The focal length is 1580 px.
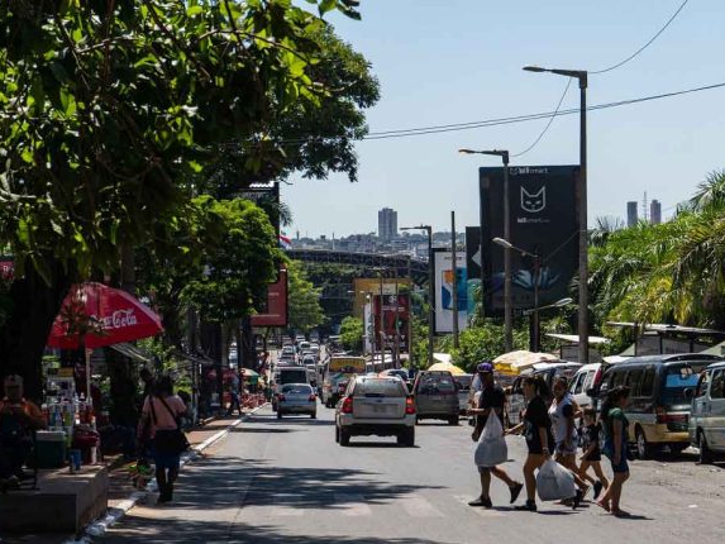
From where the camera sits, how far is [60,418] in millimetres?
24185

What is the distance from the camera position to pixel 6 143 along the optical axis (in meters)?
13.8

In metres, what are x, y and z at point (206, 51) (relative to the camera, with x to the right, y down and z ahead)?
(-1.31, -1.86, 13.30)

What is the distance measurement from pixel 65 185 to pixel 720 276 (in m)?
26.8

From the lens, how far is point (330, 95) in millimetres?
13146

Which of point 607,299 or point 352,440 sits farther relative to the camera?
point 607,299

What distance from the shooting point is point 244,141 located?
43.8ft

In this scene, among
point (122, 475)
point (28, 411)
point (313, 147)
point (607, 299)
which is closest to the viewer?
point (28, 411)

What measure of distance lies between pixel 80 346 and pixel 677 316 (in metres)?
23.9

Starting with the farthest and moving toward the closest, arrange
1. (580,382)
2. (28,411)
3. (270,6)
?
(580,382) → (28,411) → (270,6)

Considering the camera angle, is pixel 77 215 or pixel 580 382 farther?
pixel 580 382

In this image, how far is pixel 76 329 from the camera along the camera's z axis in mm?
21642

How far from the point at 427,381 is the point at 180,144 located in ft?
139

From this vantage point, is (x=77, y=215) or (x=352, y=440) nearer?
(x=77, y=215)

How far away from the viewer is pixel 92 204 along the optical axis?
507 inches

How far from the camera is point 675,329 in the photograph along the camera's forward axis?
4359 centimetres

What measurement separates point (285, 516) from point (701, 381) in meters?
13.2

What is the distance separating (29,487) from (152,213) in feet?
18.3

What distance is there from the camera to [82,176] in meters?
12.7

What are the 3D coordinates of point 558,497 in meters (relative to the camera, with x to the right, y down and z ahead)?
(2.42, 2.79, 19.42)

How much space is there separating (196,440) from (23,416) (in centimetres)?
2322

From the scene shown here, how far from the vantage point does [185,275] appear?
5069 centimetres

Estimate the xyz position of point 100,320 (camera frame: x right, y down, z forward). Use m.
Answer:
(-4.24, 0.79, 25.57)
